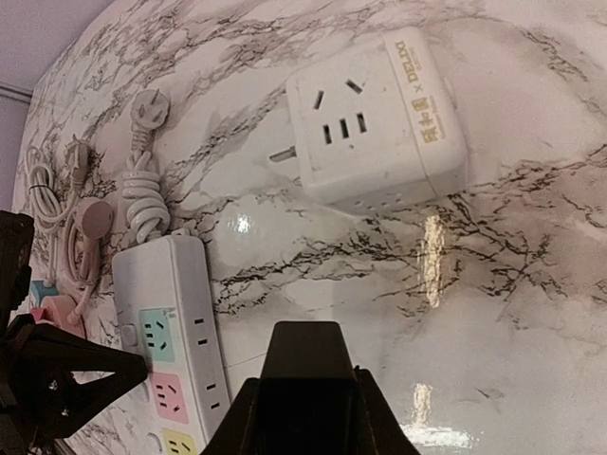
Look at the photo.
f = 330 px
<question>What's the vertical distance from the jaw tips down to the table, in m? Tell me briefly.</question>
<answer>The tool tip's height over the table is 0.069 metres.</answer>
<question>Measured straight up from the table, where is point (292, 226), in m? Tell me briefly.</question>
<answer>Point (292, 226) is 0.000 metres above the table.</answer>
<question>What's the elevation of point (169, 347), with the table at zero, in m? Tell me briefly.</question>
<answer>Measured up from the table, point (169, 347) is at 0.031 metres.</answer>
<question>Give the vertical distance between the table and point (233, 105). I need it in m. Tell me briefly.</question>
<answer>Point (233, 105) is 0.000 metres above the table.</answer>
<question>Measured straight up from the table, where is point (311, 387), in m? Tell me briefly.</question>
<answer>Measured up from the table, point (311, 387) is at 0.085 metres.</answer>
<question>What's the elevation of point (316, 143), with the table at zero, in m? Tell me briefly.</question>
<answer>Measured up from the table, point (316, 143) is at 0.058 metres.</answer>
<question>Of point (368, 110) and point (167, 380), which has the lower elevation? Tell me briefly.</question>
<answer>Of point (368, 110) and point (167, 380), point (167, 380) is lower.</answer>
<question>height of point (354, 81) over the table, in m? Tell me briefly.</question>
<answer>Measured up from the table, point (354, 81) is at 0.058 metres.</answer>
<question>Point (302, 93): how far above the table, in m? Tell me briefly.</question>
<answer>Point (302, 93) is 0.058 metres above the table.</answer>
